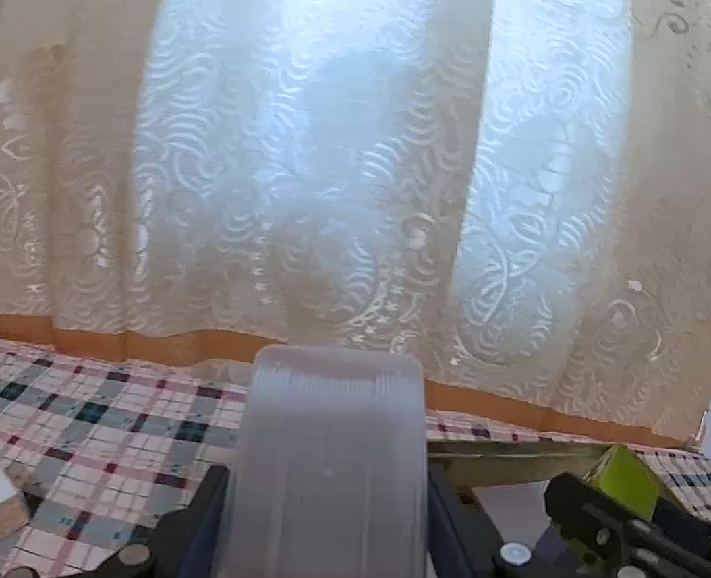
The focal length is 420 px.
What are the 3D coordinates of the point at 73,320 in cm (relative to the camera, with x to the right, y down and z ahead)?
(-26.0, 1.7, 31.9)

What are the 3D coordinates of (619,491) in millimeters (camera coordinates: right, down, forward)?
(106, 72, 123)

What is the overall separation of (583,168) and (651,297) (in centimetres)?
16.7

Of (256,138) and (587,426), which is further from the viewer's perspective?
(587,426)

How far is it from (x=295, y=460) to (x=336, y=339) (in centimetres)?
26.5

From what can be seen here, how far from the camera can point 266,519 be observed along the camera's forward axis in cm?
8.7

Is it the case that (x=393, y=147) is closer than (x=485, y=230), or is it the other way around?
(x=393, y=147)

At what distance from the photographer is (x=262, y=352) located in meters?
0.123

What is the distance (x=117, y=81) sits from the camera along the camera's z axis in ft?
0.833

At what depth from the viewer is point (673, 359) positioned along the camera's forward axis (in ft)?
1.259

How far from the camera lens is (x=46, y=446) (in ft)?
0.689

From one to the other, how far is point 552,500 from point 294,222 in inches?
11.14

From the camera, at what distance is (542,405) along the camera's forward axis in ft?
1.307

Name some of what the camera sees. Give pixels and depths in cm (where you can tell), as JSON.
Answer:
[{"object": "clear plastic box", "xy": [330, 489]}, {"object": "plaid bench", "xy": [0, 395], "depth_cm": 23.8}]

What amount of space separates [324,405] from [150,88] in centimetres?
27.8

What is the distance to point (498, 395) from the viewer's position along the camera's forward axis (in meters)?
0.393

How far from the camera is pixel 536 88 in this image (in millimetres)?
295

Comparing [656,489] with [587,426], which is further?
[587,426]
